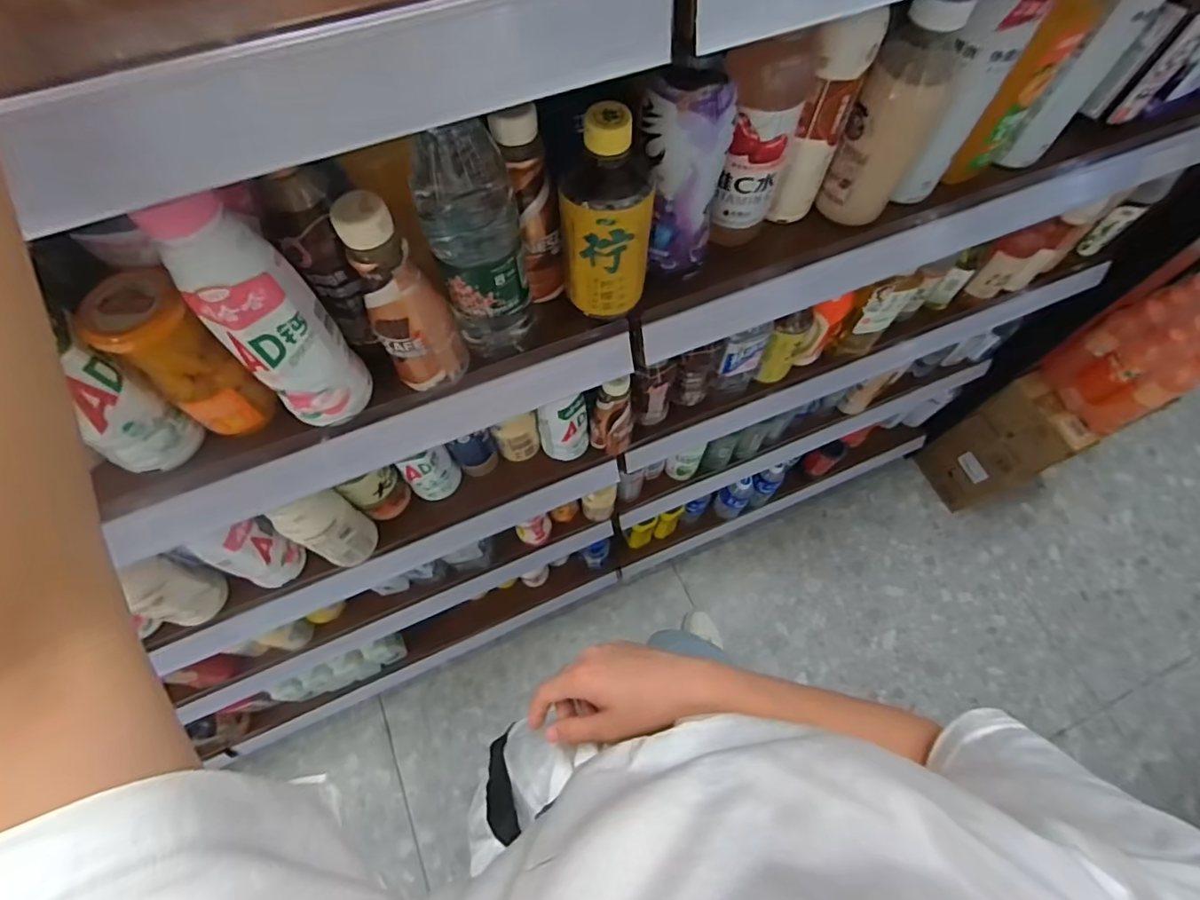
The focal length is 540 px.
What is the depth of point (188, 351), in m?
0.349
